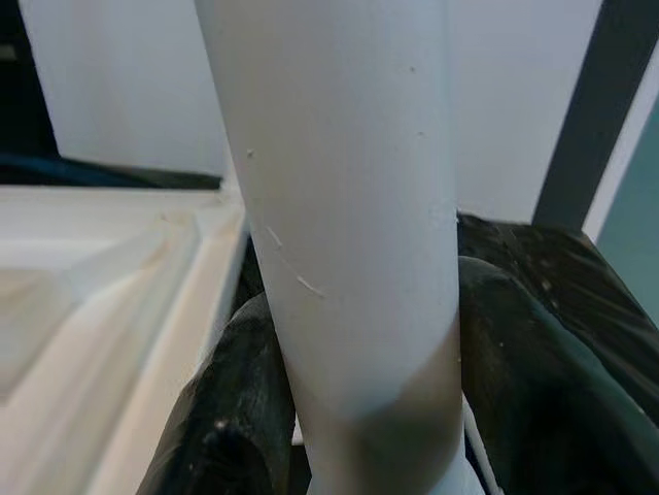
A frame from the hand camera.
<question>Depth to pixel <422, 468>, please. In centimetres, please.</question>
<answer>8 centimeters</answer>
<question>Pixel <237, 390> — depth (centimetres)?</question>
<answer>6 centimeters</answer>
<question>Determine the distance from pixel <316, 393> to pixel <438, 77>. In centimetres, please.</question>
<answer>5 centimeters</answer>
